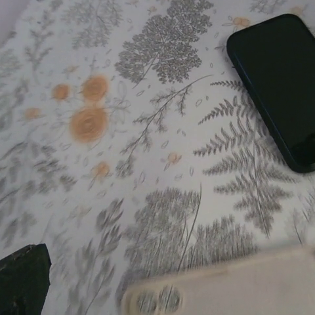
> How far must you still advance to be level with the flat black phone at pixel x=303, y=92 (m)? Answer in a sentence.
The flat black phone at pixel x=303, y=92 lies ahead of the gripper tips, along the gripper axis, by 0.172 metres.
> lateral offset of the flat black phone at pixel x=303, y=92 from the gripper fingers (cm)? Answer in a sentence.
For the fingers to line up with the flat black phone at pixel x=303, y=92, the hand should shift 10.3 centimetres to the right.
